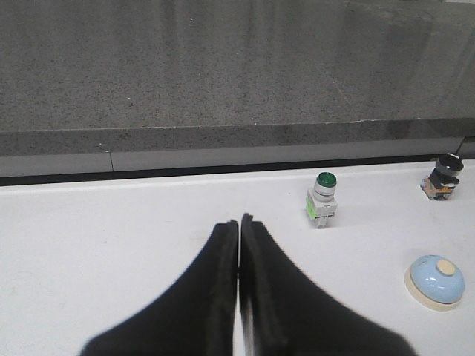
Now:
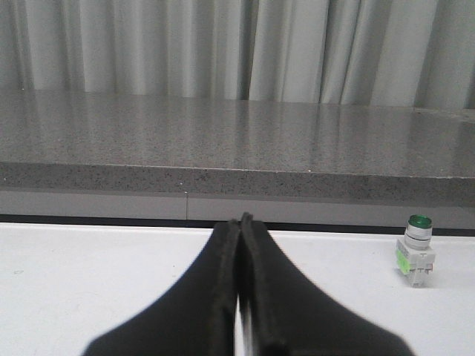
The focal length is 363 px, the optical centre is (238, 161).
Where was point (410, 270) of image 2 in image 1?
[316, 217]
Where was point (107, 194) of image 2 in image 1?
[22, 157]
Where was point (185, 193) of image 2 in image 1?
[107, 152]
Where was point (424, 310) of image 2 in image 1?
[323, 252]
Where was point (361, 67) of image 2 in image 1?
out of view
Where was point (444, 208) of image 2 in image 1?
[355, 146]
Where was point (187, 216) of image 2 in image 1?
[111, 169]
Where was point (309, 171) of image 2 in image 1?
[232, 124]
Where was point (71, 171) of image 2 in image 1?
out of view
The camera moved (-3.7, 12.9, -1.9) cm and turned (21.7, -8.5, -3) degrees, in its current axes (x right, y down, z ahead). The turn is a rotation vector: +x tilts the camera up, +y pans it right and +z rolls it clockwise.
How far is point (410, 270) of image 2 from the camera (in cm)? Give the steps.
Match in image 1: (316, 217)
Lens distortion: small
Without the rotation = (316, 217) rotated by (-21.7, 8.5, 3) degrees = (384, 389)
Parallax in y = 389 − 270 = 119 px
Pixels from centre = 389 − 161 = 228 px
Depth = (focal length × move down − pixels from centre × move ahead) ÷ parallax = (363 × 12.9 − 228 × (-1.9)) ÷ 119 = (4682.7 − (-433.2)) ÷ 119 = 5115.9 ÷ 119 = 43.0 cm
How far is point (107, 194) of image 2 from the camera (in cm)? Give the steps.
Match in image 1: (22, 157)
Lens distortion: small
Without the rotation = (22, 157) rotated by (-21.7, 8.5, 3) degrees = (76, 286)
Parallax in y = 286 − 194 = 92 px
Pixels from centre = 286 − 161 = 125 px
Depth = (focal length × move down − pixels from centre × move ahead) ÷ parallax = (363 × 12.9 − 125 × (-1.9)) ÷ 92 = (4682.7 − (-237.5)) ÷ 92 = 4920.2 ÷ 92 = 53.5 cm
